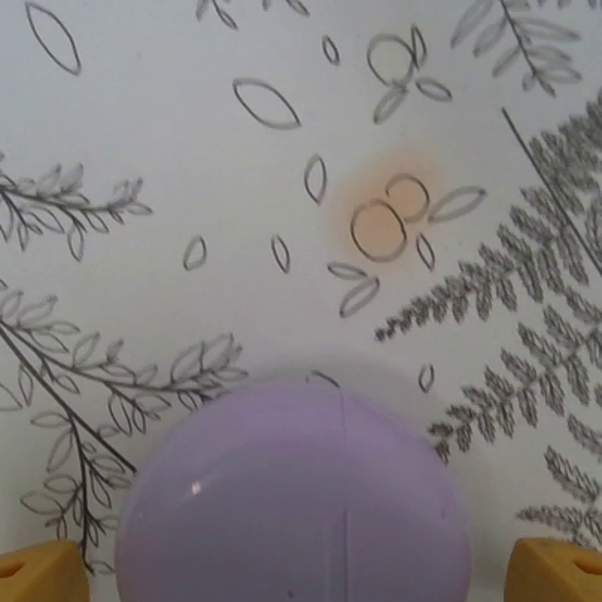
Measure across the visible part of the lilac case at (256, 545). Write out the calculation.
True size ≈ 5.0 cm
Opposite edges: (116, 545), (470, 545)
Apparent size = 470 − 116 = 354 px
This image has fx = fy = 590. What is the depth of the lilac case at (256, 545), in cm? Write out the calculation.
Distance from the camera = focal length × true size ÷ apparent size = 590 × 5.0 ÷ 354 = 8.3 cm
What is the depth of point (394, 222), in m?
0.088
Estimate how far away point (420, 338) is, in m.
0.090
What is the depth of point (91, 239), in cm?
8.9
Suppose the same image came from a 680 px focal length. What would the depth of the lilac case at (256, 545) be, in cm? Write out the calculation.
Distance from the camera = focal length × true size ÷ apparent size = 680 × 5.0 ÷ 354 = 9.6 cm
